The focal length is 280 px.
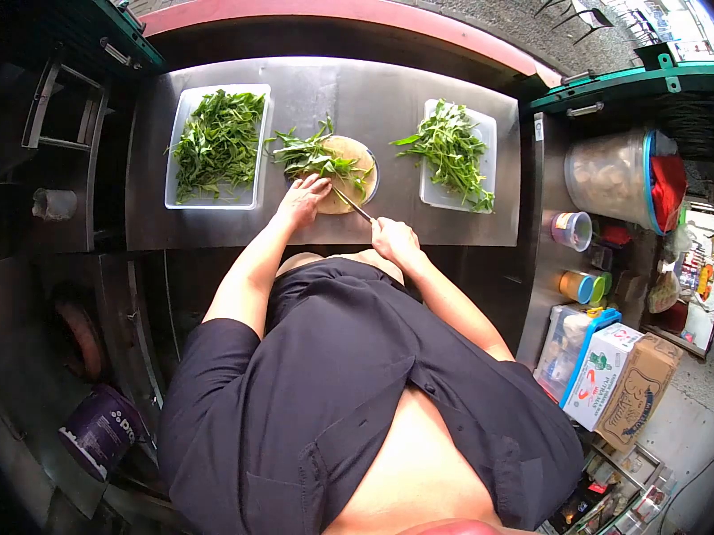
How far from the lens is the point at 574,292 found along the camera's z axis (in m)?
0.849

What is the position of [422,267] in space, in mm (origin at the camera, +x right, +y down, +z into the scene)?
(126, 0, 525)

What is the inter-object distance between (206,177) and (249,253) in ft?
1.241

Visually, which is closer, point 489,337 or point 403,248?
point 489,337

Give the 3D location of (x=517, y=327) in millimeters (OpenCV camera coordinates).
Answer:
(667, 254, 985)

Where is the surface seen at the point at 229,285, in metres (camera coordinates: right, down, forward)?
(-0.193, 0.027, 0.383)

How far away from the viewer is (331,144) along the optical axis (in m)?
0.702

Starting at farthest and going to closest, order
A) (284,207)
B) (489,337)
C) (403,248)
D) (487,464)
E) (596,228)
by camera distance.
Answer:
1. (596,228)
2. (284,207)
3. (403,248)
4. (489,337)
5. (487,464)

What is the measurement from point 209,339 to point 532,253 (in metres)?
1.067

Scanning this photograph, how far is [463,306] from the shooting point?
47.9 cm

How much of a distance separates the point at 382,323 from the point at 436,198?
589 millimetres

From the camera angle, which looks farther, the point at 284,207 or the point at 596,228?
the point at 596,228

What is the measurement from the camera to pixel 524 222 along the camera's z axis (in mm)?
927

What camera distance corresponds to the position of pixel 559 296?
3.152ft

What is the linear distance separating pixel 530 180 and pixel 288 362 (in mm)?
1033

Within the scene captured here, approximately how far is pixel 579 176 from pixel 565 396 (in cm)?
89.5

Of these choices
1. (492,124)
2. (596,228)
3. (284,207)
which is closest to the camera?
(284,207)

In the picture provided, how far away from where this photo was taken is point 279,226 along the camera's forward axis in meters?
0.566

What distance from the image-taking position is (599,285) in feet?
2.772

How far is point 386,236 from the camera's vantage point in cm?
58.3

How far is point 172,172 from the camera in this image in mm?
611

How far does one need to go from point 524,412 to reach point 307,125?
0.791 m

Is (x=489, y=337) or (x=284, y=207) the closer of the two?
(x=489, y=337)
